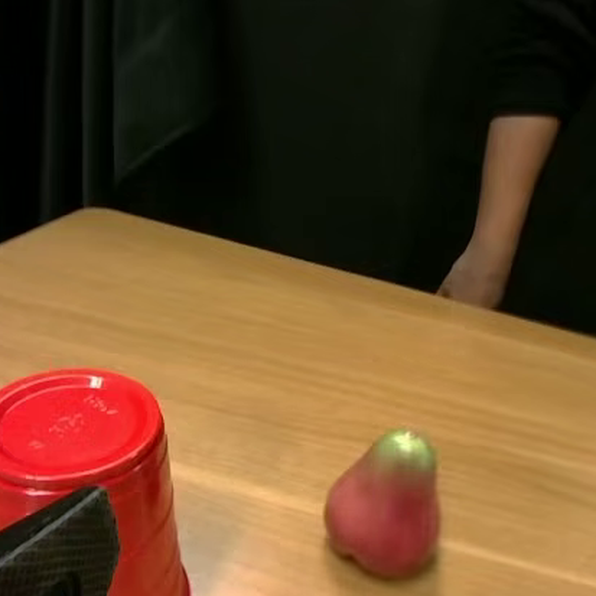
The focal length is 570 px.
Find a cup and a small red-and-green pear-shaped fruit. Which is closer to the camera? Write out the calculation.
Cup: at (57, 432), depth ≈ 19.4 cm
Small red-and-green pear-shaped fruit: at (383, 504), depth ≈ 27.9 cm
Comparison: 19.4 < 27.9
Closer: cup
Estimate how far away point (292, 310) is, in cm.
53.4
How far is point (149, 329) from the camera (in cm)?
45.3
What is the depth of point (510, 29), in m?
0.606
